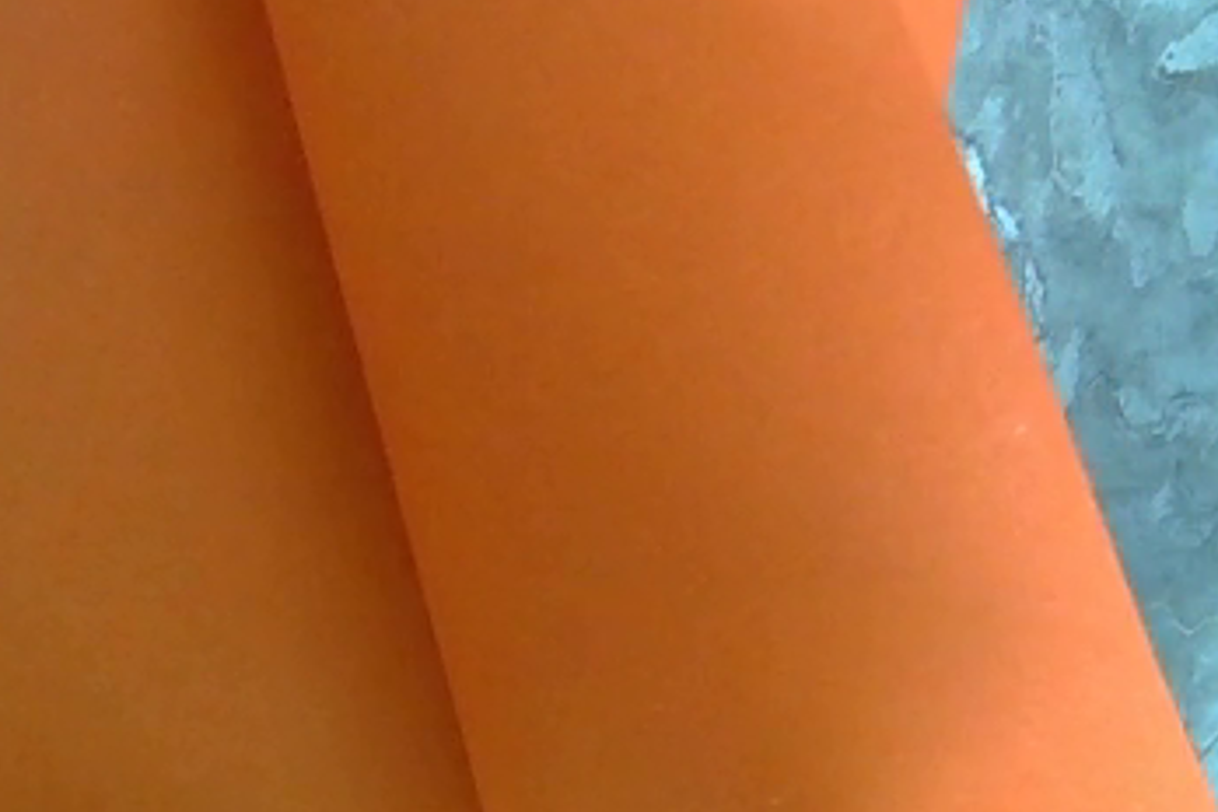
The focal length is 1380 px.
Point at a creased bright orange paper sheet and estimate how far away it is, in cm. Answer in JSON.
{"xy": [813, 698], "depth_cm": 8.5}
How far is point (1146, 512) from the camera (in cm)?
16.7
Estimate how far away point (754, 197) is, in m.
0.081
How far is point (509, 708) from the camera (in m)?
0.086
